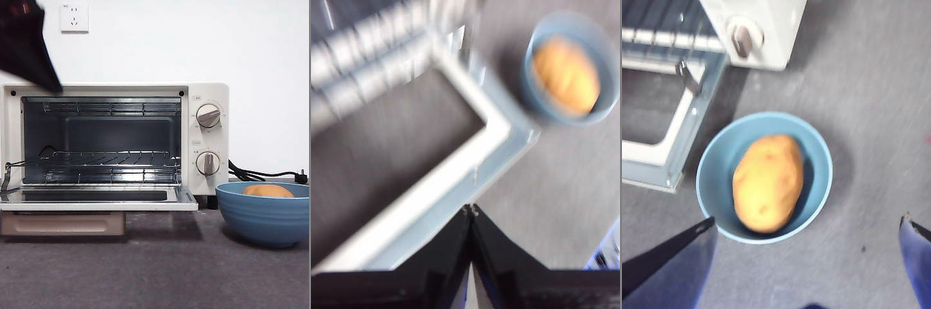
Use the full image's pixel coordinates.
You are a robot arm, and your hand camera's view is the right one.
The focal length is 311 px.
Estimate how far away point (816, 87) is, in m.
0.364
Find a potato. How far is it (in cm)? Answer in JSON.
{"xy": [769, 181], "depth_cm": 26.7}
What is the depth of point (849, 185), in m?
0.318
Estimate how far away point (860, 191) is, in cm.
31.4
